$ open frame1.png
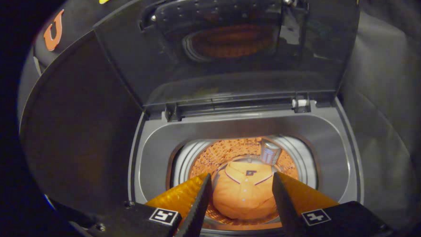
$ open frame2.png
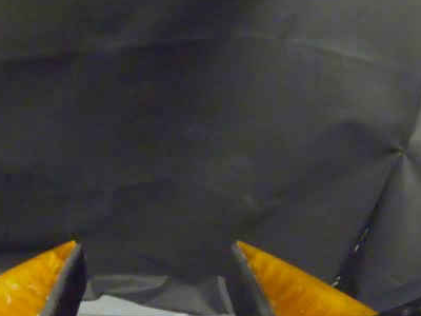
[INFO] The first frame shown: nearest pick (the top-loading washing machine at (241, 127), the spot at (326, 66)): the spot at (326, 66)
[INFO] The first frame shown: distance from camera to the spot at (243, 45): 17.7 cm
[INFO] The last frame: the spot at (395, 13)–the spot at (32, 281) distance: 59.1 cm
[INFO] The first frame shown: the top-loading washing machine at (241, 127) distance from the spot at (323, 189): 19.6 cm
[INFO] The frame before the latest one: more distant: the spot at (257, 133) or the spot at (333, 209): the spot at (257, 133)
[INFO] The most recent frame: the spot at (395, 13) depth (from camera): 45.1 cm
